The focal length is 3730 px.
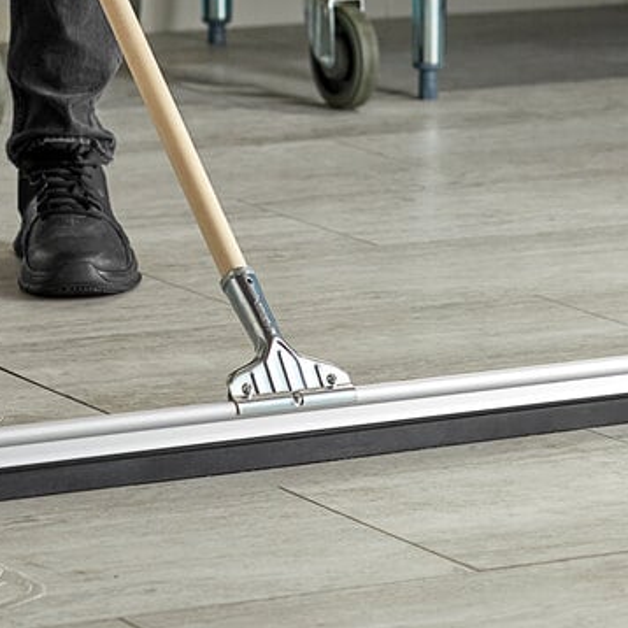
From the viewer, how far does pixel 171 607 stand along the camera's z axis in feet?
5.97

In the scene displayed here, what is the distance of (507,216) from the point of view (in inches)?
131

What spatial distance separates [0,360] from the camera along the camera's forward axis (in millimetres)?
2565

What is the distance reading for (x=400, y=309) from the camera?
9.16 ft

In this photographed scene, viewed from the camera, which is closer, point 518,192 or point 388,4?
point 518,192

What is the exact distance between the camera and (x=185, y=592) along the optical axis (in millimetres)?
1855

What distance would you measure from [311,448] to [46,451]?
0.18 m

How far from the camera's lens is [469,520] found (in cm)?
202

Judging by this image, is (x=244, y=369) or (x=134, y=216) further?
(x=134, y=216)

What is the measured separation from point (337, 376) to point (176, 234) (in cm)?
112

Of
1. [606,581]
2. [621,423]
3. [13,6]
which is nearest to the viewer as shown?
[606,581]

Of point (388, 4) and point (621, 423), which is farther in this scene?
point (388, 4)

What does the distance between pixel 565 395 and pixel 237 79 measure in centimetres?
240

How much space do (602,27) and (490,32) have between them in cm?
17

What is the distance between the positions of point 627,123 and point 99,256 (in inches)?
53.6

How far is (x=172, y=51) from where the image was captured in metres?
4.89

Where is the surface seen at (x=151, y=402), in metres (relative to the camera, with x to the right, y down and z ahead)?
(-0.10, 0.06, 2.40)

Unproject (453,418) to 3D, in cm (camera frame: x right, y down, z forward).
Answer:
(8, 6, 219)

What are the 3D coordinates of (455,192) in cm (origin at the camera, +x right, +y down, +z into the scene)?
(13, -11, 351)

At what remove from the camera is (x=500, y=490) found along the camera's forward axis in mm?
2102

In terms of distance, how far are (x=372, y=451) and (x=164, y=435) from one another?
0.55 ft

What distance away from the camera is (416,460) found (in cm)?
219

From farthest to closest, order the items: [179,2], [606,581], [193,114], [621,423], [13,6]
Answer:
[179,2], [193,114], [13,6], [621,423], [606,581]
